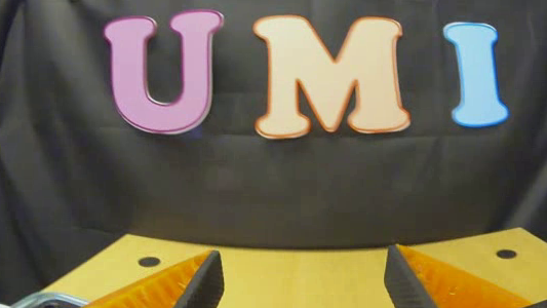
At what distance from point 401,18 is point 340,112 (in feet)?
0.939

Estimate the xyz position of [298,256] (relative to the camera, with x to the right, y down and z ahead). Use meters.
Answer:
(0.053, 0.272, 0.732)

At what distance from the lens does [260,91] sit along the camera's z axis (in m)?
0.682

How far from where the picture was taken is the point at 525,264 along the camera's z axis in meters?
0.517

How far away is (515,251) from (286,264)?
1.755 feet

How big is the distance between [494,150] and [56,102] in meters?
1.137

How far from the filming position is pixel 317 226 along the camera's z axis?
767 millimetres

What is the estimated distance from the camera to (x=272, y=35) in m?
0.655

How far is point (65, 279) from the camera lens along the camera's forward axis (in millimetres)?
543

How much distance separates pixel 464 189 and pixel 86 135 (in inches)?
37.89

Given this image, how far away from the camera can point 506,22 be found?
622 millimetres

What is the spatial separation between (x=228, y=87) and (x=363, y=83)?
29.2cm

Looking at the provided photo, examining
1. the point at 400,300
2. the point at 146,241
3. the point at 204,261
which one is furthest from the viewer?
the point at 146,241

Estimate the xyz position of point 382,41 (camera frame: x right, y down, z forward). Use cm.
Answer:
(23.6, -27.5, 64.8)

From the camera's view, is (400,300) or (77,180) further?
(77,180)

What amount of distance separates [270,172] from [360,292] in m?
0.347

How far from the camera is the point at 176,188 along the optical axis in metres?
0.767

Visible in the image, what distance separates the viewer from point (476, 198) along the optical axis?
0.716 metres

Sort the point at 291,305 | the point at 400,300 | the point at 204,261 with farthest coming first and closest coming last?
the point at 291,305 → the point at 204,261 → the point at 400,300

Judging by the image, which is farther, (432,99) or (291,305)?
(432,99)

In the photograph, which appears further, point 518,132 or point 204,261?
point 518,132

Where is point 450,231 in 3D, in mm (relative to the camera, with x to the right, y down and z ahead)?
(449, 243, 747)

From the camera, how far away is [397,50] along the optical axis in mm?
654
